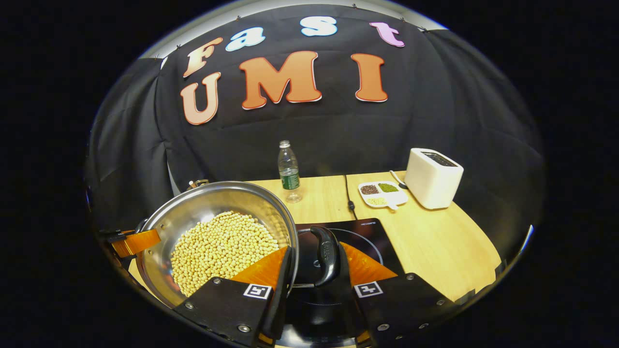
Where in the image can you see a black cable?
(351, 206)

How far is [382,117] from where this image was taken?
58.8 cm

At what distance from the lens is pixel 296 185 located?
0.511 meters

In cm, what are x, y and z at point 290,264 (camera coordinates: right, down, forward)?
(-1.7, 8.6, 11.4)

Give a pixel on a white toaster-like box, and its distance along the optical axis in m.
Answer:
[433,176], 0.334 m

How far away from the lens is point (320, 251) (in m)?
0.126

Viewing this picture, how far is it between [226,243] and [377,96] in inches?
29.95

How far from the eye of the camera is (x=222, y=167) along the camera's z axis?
68.8 cm

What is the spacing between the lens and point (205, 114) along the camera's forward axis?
21.40 inches

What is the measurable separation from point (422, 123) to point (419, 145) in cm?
13.8

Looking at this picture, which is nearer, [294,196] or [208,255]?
[208,255]

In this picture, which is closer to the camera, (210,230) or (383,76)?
(210,230)

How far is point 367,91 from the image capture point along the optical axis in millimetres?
534

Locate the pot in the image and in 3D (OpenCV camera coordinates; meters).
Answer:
(212, 200), at (-0.181, 0.048, 0.242)

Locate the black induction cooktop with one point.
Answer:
[370,236]

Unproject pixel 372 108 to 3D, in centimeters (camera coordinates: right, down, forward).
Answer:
(27.2, -34.7, 57.0)

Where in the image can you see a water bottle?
(288, 172)

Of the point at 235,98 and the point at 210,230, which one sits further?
the point at 235,98

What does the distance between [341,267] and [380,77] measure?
2.532ft

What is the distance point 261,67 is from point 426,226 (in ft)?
2.921

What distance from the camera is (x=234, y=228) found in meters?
0.223

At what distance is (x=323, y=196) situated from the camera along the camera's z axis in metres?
0.546
